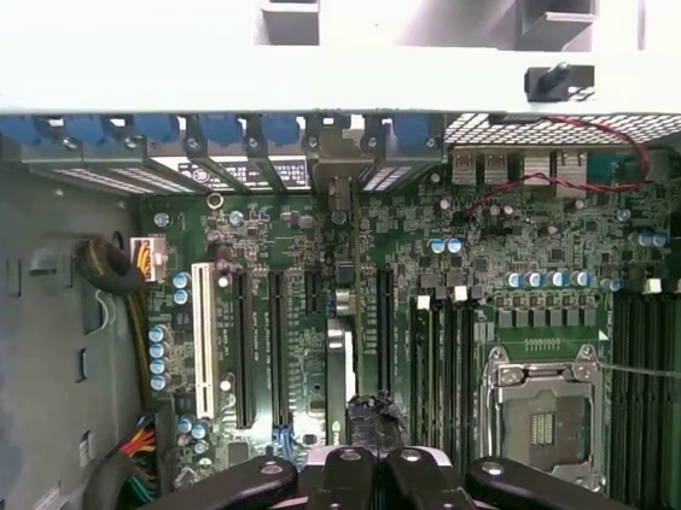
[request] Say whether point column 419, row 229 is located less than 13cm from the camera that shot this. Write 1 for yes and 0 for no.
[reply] 0
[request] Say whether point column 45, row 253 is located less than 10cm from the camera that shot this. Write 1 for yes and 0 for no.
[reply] 0
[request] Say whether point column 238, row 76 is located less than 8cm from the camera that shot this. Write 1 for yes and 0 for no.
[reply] 0
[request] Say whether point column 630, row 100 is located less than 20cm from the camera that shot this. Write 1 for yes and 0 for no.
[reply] 1
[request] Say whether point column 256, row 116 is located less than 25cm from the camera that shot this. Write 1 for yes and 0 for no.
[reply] 1
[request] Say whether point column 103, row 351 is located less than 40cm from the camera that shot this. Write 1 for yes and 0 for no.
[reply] 1
